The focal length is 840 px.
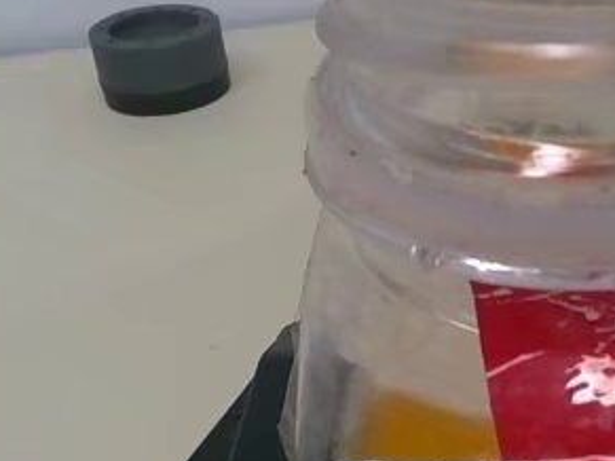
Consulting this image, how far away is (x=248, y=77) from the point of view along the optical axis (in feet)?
1.531

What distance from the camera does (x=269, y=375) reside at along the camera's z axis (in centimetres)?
7.8

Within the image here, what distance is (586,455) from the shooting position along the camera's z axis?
5.7 centimetres

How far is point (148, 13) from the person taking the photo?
0.469 m

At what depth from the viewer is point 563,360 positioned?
2.46 inches
